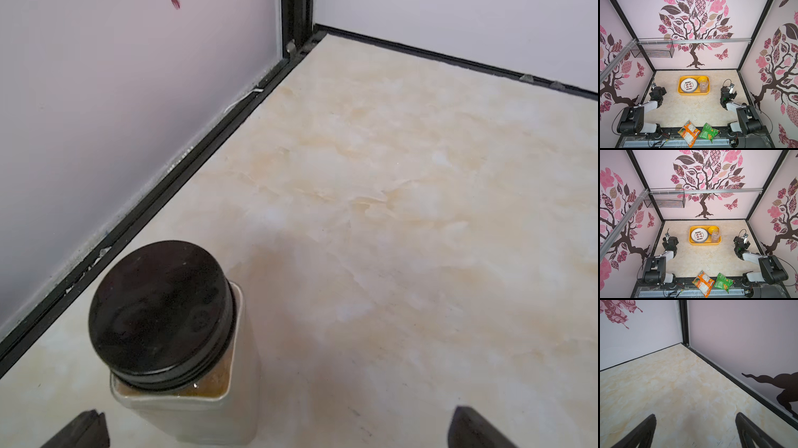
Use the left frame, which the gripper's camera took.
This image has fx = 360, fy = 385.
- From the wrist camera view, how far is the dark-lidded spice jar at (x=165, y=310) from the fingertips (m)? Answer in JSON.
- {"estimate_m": 0.043}
